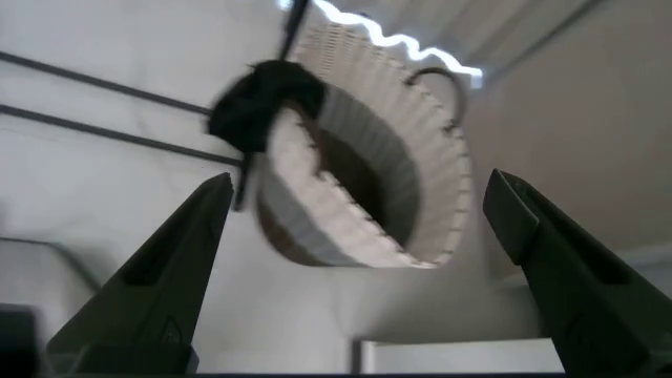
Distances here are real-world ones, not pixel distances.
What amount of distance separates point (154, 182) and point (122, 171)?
0.256 feet

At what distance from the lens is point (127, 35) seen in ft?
3.247

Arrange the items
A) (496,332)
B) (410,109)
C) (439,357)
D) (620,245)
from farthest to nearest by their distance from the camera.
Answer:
(496,332) → (620,245) → (410,109) → (439,357)

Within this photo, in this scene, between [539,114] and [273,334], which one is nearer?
[273,334]

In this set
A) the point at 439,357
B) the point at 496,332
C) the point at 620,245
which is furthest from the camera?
the point at 496,332

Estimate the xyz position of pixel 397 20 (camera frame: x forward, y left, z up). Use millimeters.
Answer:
(1421, -263, 706)

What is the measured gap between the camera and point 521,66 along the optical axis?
1.302m

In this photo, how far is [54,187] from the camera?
2.498 feet

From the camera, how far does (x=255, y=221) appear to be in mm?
926

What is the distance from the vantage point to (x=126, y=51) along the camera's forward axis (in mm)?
969

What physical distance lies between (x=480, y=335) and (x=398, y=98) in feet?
2.686

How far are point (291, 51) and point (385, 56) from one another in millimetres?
204

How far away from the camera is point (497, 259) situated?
1.191 metres

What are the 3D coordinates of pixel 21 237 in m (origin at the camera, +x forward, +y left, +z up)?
(0.704, 0.658, -0.104)

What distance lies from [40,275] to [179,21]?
891 mm

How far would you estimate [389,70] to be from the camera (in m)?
0.745

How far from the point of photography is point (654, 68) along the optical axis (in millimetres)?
922

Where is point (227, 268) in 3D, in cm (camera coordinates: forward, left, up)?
(85.5, 27.0, -20.1)

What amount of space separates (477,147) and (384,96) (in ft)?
2.424

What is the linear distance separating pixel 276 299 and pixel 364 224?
17.57 inches

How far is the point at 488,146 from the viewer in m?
1.321

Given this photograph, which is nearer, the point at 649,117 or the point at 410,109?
the point at 410,109

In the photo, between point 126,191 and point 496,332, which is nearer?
point 126,191
